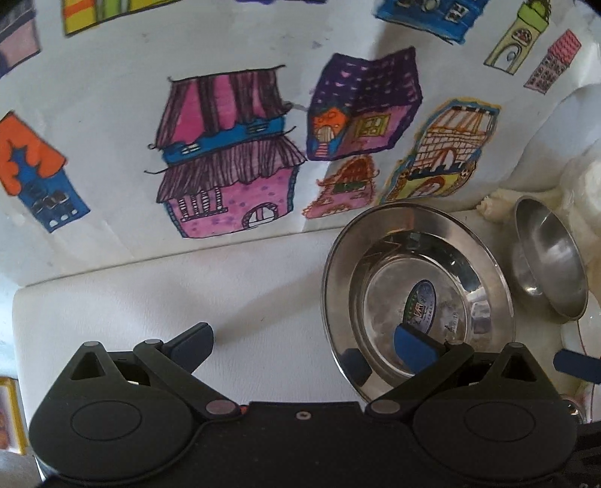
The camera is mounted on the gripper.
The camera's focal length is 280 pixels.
Q: the depth at the spot at <124, 231>? Reply in plain English.
A: The image puts the spot at <124, 231> at a depth of 14.3 centimeters.
Q: Any shallow steel plate in view?
A: yep
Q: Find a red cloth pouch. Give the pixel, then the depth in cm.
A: This image doesn't seem to have a red cloth pouch in it.
Q: Roughly how far is the spot at <148, 141> from the spot at <358, 185> in the actual scene? Reply in plain English.
A: The spot at <148, 141> and the spot at <358, 185> are 12.8 centimeters apart.
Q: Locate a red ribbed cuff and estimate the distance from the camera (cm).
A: This image doesn't seem to have a red ribbed cuff in it.
